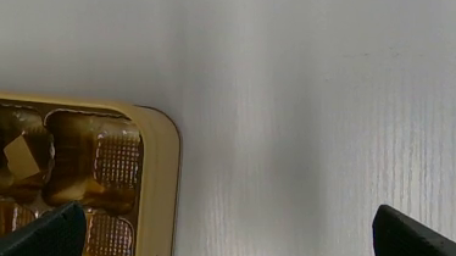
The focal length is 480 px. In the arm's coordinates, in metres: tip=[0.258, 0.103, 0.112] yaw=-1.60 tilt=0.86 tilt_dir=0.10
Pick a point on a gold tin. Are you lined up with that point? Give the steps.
Gold tin: at (21, 154)
Spot straight below the gripper: (257, 189)
Offset right in the picture ≈ -0.112 m
Offset up in the picture ≈ 0.017 m
Picture right, in the arm's axes = (cos(yaw), sin(yaw)) = (cos(-1.60), sin(-1.60)) = (-0.029, -1.000)
Picture up, in the arm's axes = (-sin(yaw), cos(yaw)) = (1.000, -0.029)
Move = offset right × picture right + offset up × picture up = -0.112 × (-0.029, -1.000) + 0.017 × (1.000, -0.029) = (0.020, 0.112) m
Target = tip + move = (0.258, 0.103) + (0.020, 0.112) = (0.278, 0.215) m
Length of the move = √(0.020² + 0.112²) = 0.114 m
Lined up (within 0.02 m)? 0.114 ≥ 0.02, so no
